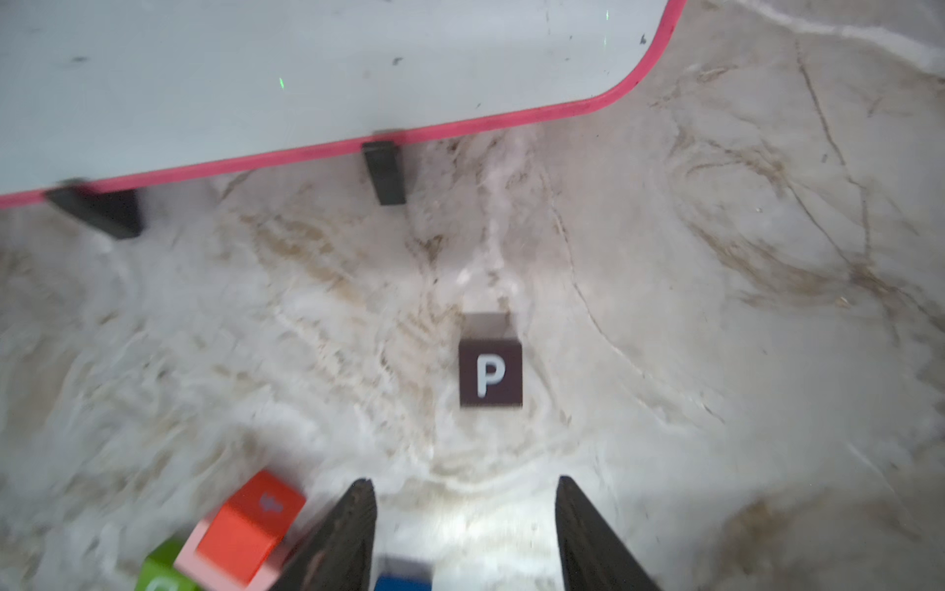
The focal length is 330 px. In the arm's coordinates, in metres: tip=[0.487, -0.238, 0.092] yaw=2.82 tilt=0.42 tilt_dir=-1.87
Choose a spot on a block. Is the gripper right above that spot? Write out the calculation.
Block: pixel (490, 358)
Where the gripper would land: (468, 404)
Gap right in the picture ~ 0.010 m
Gap up in the picture ~ 0.026 m
Picture right, in the arm's axes = (cos(yaw), sin(yaw)) = (cos(2.82), sin(2.82)) = (-0.949, 0.316)
Picture up, in the arm's axes = (-sin(yaw), cos(yaw)) = (-0.316, -0.949)
Move = gap right * picture right + gap up * picture up = 0.010 * (-0.949, 0.316) + 0.026 * (-0.316, -0.949) = (-0.018, -0.022) m
Goal = tip + move = (0.487, -0.238) + (-0.018, -0.022) = (0.469, -0.260) m
Distance to move = sqrt((-0.018)**2 + (-0.022)**2) = 0.028 m
Lined up (within 0.02 m)? 0.028 >= 0.02, so no
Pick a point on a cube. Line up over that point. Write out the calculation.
Cube: pixel (251, 524)
Where the gripper would land: (468, 404)
Gap right in the picture ~ -0.099 m
Gap up in the picture ~ -0.044 m
Picture right, in the arm's axes = (cos(yaw), sin(yaw)) = (cos(2.82), sin(2.82)) = (-0.949, 0.316)
Picture up, in the arm's axes = (-sin(yaw), cos(yaw)) = (-0.316, -0.949)
Move = gap right * picture right + gap up * picture up = -0.099 * (-0.949, 0.316) + (-0.044) * (-0.316, -0.949) = (0.108, 0.010) m
Goal = tip + move = (0.487, -0.238) + (0.108, 0.010) = (0.595, -0.228) m
Distance to move = sqrt(0.108**2 + 0.010**2) = 0.108 m
Lined up before the move (within 0.02 m)? 0.108 >= 0.02, so no
